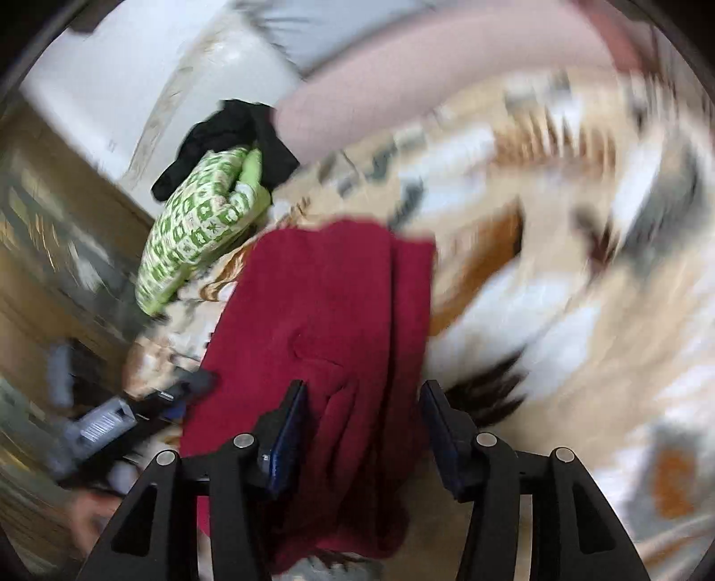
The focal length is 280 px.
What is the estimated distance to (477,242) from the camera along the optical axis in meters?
0.18

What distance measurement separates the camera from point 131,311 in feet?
2.99

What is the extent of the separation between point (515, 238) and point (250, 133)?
0.58m

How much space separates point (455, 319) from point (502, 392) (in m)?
0.05

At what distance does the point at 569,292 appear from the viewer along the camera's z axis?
121 millimetres

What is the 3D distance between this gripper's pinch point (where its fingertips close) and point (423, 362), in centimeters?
4.5

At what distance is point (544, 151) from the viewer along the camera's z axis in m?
0.19

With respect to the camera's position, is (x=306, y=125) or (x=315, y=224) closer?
(x=315, y=224)

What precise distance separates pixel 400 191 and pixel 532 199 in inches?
5.67

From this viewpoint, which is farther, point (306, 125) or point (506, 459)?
point (306, 125)

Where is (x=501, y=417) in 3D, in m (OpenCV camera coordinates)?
(0.072, 0.051, 0.121)

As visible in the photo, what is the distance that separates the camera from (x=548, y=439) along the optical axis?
3.95 inches

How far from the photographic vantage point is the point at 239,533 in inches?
1.64

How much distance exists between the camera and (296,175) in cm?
45.2

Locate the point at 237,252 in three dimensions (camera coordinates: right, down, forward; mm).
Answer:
(-219, -116, 456)

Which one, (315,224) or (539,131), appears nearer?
(539,131)

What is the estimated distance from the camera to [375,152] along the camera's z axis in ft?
1.23

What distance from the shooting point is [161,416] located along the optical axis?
14.1 cm

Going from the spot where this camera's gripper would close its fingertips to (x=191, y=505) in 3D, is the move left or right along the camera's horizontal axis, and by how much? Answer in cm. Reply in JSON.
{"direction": "left", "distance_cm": 5.1}

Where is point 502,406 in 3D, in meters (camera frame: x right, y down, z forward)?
(0.074, 0.046, 0.124)

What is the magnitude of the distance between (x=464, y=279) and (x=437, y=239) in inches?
2.14

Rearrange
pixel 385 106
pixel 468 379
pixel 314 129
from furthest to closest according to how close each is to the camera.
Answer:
pixel 314 129 → pixel 385 106 → pixel 468 379

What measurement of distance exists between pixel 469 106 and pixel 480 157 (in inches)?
5.04

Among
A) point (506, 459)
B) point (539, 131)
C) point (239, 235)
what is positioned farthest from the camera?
point (239, 235)

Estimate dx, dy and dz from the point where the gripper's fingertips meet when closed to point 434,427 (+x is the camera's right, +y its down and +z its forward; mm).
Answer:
(26, 4, -38)

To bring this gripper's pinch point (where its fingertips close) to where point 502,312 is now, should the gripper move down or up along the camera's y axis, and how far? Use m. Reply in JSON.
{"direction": "up", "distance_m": 0.039}

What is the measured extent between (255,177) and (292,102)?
0.17 meters
